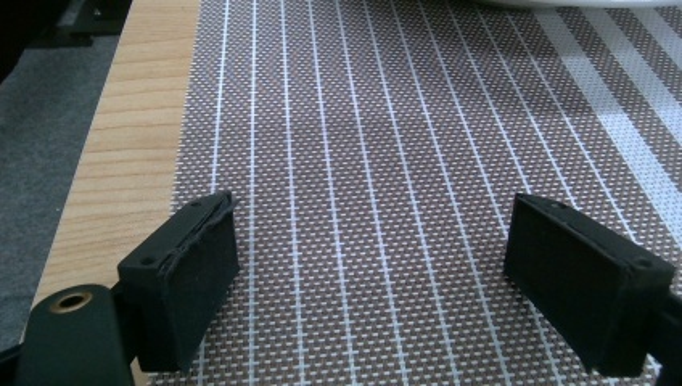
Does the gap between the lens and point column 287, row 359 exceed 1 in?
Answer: Yep
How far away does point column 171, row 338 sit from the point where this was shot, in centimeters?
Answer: 6.3 cm
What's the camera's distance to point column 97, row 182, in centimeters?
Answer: 11.5 cm
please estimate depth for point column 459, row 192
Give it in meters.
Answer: 0.113 m
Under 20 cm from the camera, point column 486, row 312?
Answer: Yep
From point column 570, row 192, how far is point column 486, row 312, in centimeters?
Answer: 5.1 cm
